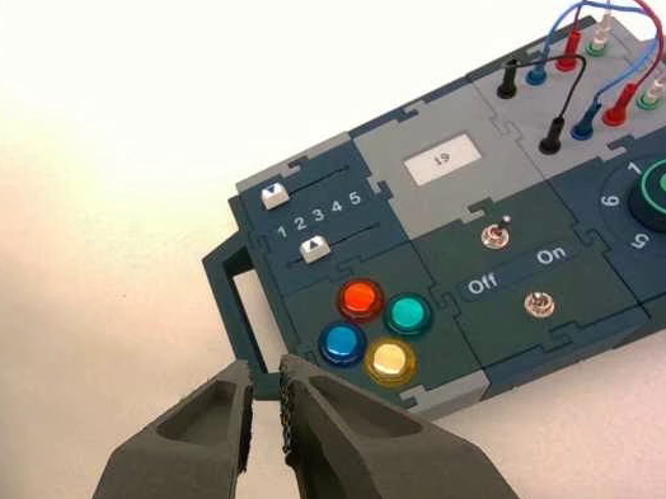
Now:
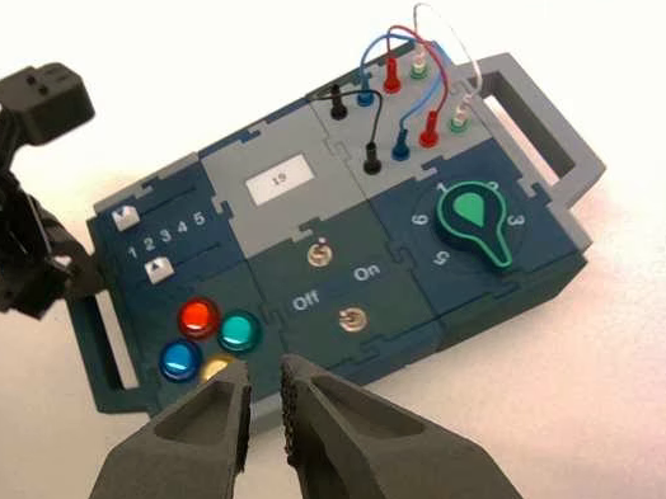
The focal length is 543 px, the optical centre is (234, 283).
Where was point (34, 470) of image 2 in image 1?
[91, 441]
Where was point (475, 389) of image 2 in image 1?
[561, 409]
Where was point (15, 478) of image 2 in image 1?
[72, 446]
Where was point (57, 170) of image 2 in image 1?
[141, 151]
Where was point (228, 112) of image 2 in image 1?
[317, 106]
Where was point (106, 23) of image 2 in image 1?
[201, 13]
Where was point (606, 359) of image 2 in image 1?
out of view
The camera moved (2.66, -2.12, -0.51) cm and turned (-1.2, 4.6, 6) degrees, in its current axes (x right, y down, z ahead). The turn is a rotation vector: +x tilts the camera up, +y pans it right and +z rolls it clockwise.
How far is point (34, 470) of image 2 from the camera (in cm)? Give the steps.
Match in image 1: (91, 441)
Lens distortion: small
Corrected for the turn = (91, 441) rotated by (1.2, -4.6, -6) degrees = (62, 449)
Parallax in x = 62 − 34 = 28 px
Pixels from centre = 62 − 234 = -172 px
Depth = (focal length × move right − pixels from centre × move ahead) / parallax = (543 × 2.66 − (-172) × (-0.51)) / 28 = (1444.38 − 87.72) / 28 = 1356.66 / 28 = 48.5 cm
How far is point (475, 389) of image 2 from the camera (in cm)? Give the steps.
Match in image 1: (561, 409)
Lens distortion: small
Corrected for the turn = (561, 409) rotated by (1.2, -4.6, -6) degrees = (513, 361)
Parallax in x = 513 − 475 = 38 px
Pixels from centre = 513 − 234 = 279 px
Depth = (focal length × move right − pixels from centre × move ahead) / parallax = (543 × 2.66 − 279 × (-0.51)) / 38 = (1444.38 − (-142.29)) / 38 = 1586.67 / 38 = 41.8 cm
